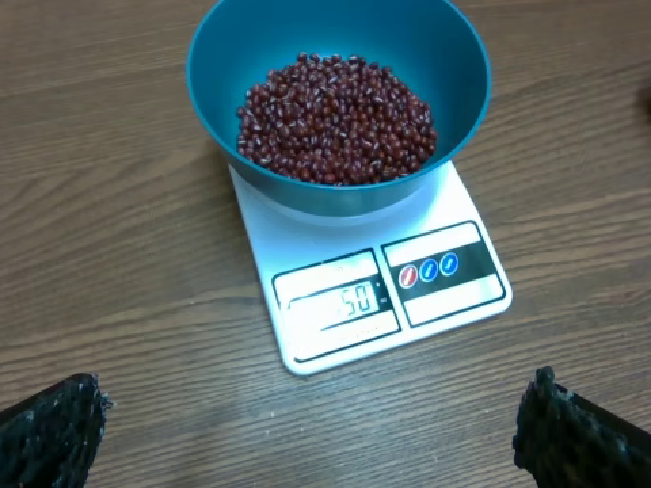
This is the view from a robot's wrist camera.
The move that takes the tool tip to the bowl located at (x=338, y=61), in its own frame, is 14 millimeters to the right, 52 millimeters up and 269 millimeters forward.
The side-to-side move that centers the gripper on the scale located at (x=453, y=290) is 86 millimeters to the right.
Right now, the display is 179 millimeters from the gripper tips.
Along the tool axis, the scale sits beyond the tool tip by 168 millimeters.
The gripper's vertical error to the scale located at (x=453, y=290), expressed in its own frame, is 77 millimeters down.
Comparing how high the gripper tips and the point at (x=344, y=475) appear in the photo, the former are higher.
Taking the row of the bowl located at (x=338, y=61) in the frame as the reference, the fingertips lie below it.
